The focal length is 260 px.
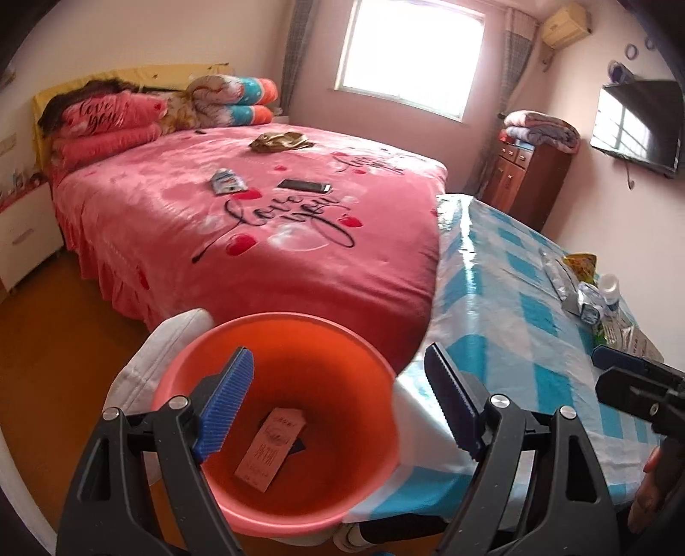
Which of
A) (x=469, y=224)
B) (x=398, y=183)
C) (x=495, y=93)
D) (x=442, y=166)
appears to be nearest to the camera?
(x=469, y=224)

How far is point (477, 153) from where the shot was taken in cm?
219.7

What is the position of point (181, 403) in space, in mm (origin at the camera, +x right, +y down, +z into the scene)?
(-50, 40, 67)

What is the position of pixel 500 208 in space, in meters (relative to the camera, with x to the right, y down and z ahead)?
(1.204, -0.530, 1.640)

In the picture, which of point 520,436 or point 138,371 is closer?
point 520,436

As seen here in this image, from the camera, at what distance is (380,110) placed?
2.33 metres

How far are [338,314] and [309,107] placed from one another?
9.776ft

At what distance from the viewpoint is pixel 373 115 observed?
93.86 inches

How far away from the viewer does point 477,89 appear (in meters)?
1.83

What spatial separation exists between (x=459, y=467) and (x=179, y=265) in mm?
474

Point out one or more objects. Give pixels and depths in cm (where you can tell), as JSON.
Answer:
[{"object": "small packet", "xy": [226, 181], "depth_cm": 60.6}, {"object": "pink bed", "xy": [256, 222], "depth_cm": 46.7}, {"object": "pink carton", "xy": [269, 450]}, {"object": "orange bucket", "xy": [362, 345], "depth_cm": 25.9}, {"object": "wooden cabinet", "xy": [530, 179], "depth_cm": 128.3}, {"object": "wall television", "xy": [637, 124]}]

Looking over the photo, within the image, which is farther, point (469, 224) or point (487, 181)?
point (487, 181)

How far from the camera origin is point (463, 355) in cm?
17.5

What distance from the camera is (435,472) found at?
0.378ft

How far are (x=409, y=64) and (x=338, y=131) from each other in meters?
1.14

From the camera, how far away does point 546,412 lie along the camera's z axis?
0.434 feet

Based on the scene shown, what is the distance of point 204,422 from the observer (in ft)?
0.21

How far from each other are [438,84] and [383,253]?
106.38 inches
